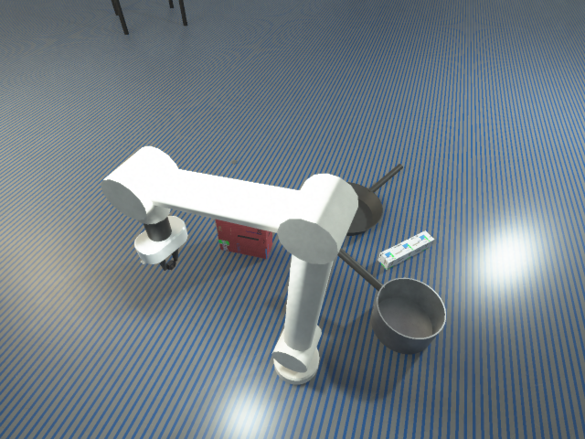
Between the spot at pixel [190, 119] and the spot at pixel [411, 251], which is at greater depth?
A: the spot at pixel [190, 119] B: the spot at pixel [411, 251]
A
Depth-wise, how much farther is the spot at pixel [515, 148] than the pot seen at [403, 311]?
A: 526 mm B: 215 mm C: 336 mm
A
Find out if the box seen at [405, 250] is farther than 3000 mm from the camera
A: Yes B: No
B
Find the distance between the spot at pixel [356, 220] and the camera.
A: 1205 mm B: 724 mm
A
